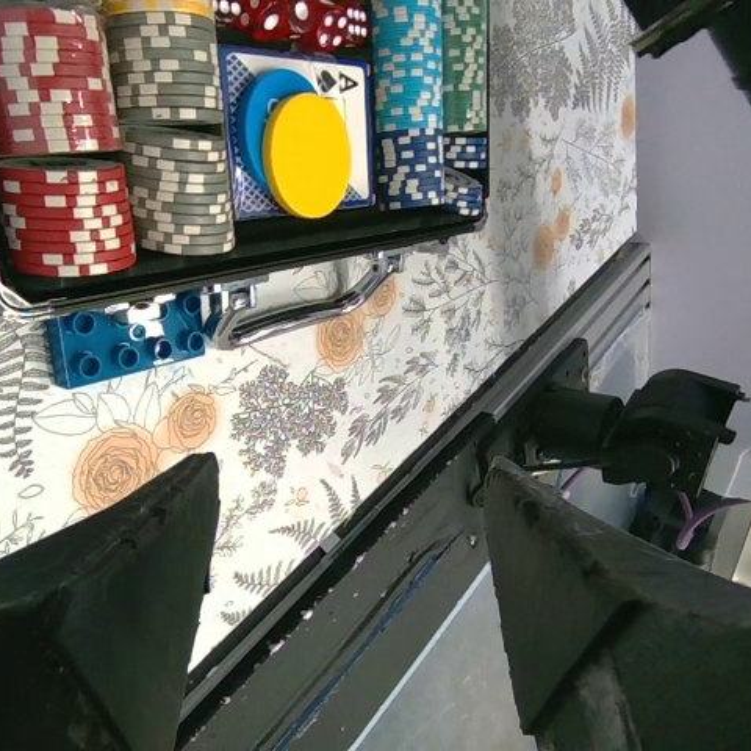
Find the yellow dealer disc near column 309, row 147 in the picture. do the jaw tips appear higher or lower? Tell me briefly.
In the picture, the jaw tips appear lower than the yellow dealer disc near column 309, row 147.

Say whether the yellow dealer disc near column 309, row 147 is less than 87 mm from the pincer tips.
Nope.

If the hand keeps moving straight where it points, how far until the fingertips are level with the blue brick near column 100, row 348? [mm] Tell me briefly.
Close to 89 mm.

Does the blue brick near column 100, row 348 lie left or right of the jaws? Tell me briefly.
For the blue brick near column 100, row 348, it's left.

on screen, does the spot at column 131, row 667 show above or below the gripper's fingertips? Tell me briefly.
In the picture, the spot at column 131, row 667 is below the gripper's fingertips.

